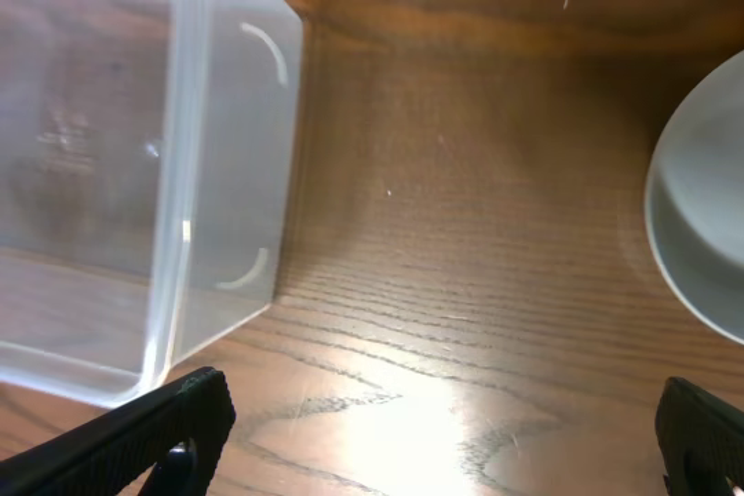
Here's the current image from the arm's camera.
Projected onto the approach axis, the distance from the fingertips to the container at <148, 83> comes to 19.2 cm.
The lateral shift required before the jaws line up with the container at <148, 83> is 16.4 cm left.
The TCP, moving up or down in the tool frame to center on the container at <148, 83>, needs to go 5.1 cm up.
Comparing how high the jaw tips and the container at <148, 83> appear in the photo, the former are lower.
